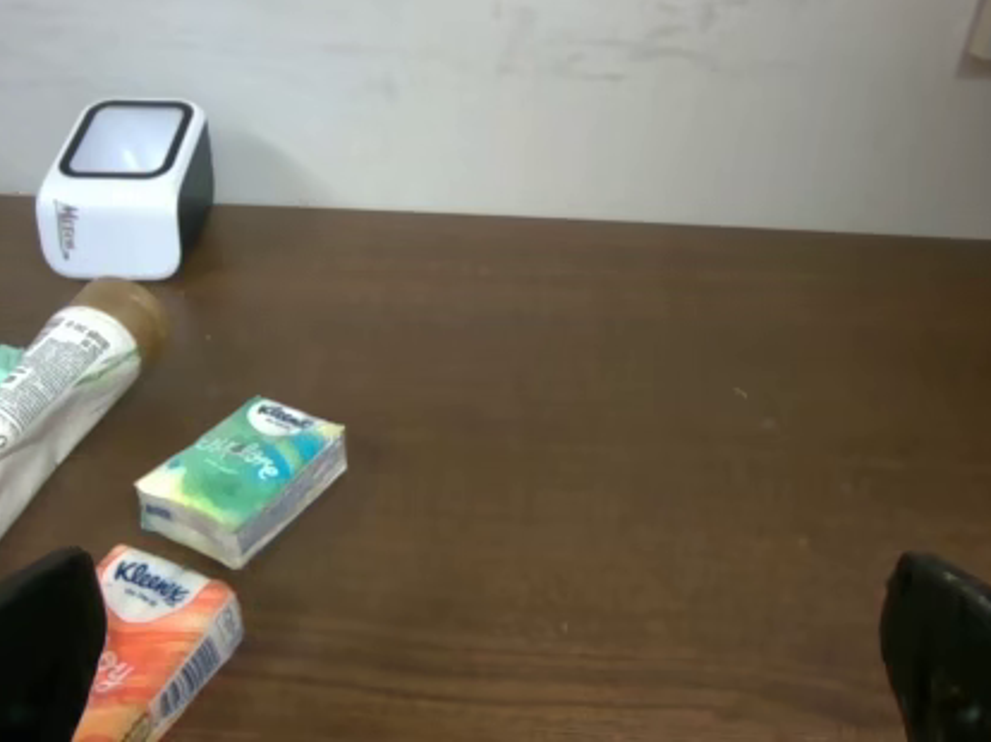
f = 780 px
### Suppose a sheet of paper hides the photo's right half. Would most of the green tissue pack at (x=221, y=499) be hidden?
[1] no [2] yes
[1] no

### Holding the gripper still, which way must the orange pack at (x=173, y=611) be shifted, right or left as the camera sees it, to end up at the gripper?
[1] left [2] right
[2] right

